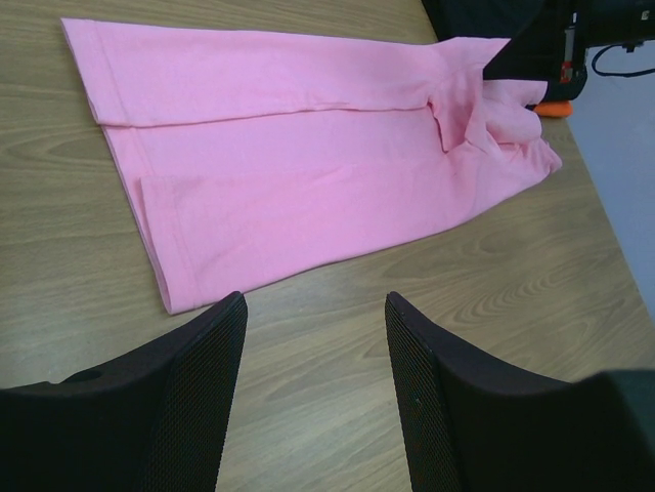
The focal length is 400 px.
The spot at x=56, y=175 lies at roughly two hundred seventy-seven millimetres from the camera.
The spot at x=273, y=38 lies at roughly four hundred thirteen millimetres from the camera.
The spot at x=78, y=97 lies at roughly two hundred ninety-nine millimetres from the camera.
The spot at x=104, y=124 lies at roughly three hundred one millimetres from the camera.
The spot at x=258, y=88 lies at roughly three hundred eighty-seven millimetres from the camera.
The spot at x=159, y=331 lies at roughly two hundred eighty-two millimetres from the camera.
